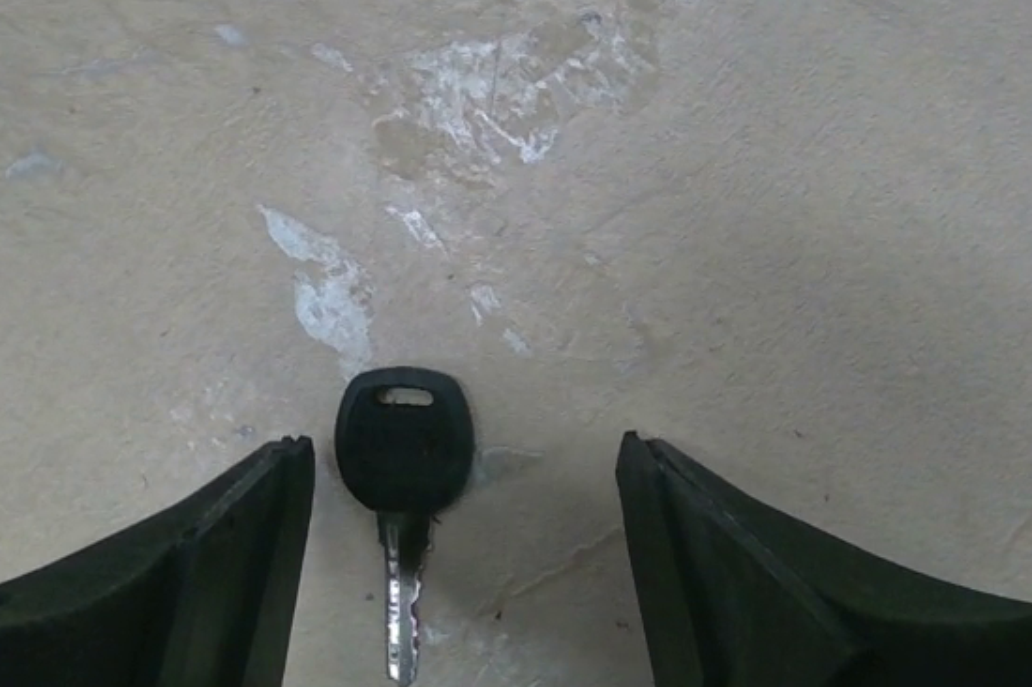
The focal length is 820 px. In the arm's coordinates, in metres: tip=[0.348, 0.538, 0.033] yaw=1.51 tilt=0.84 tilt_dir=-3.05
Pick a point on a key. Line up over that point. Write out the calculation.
Key: at (406, 425)
Where the gripper would land: (474, 433)
Error right in the image ≈ -0.012 m
Error up in the image ≈ 0.001 m
Image right, in the arm's axes = (cos(yaw), sin(yaw)) = (cos(1.51), sin(1.51)) = (0.061, 0.998)
Image up, in the arm's axes = (-sin(yaw), cos(yaw)) = (-0.998, 0.061)
Move = error right · image right + error up · image up = -0.012 · (0.061, 0.998) + 0.001 · (-0.998, 0.061) = (-0.002, -0.012) m
New position = tip + move = (0.348, 0.538) + (-0.002, -0.012) = (0.346, 0.526) m
Distance to move = √((-0.002)² + (-0.012)²) = 0.012 m
Already lined up (within 0.02 m)? 0.012 < 0.02, so yes
